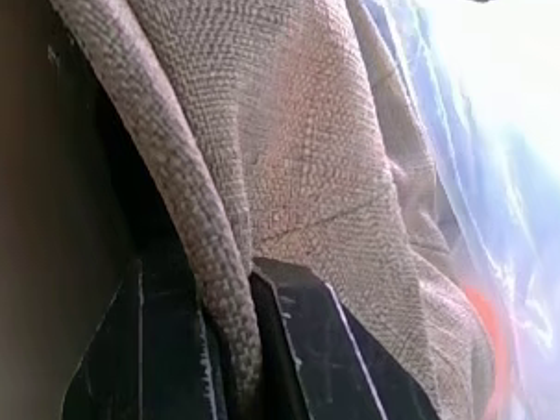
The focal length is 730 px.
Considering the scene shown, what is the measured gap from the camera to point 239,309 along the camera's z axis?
7.5 centimetres

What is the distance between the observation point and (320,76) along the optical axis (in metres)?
0.124

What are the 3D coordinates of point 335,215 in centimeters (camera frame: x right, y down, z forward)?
(0.9, 0.1, 12.3)

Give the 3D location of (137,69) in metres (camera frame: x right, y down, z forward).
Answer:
(-0.014, -0.014, 0.073)

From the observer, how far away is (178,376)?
0.067 meters

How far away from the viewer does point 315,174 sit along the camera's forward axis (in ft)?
0.396

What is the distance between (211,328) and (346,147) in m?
0.061

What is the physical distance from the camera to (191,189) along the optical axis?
2.93 inches

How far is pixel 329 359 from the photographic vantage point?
71 millimetres

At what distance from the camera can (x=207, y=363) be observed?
68mm

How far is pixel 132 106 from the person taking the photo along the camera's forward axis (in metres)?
0.073

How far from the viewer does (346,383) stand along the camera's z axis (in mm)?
69

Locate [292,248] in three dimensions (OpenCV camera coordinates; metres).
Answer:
(0.002, 0.006, 0.115)
